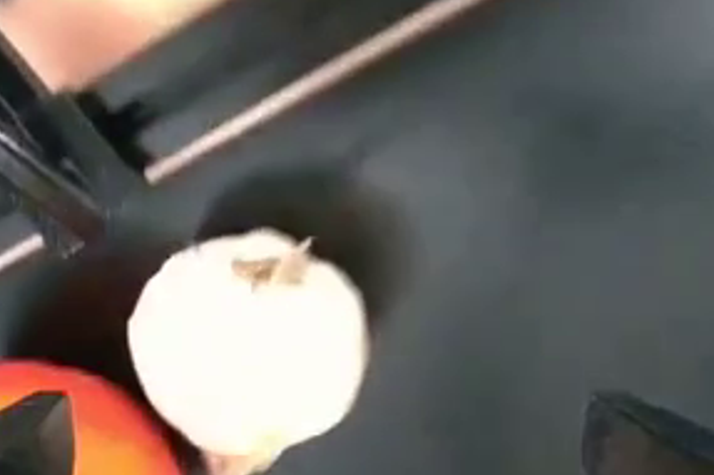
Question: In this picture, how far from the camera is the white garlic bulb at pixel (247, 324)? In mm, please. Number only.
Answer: 144

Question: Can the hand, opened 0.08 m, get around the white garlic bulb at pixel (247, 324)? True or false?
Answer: True

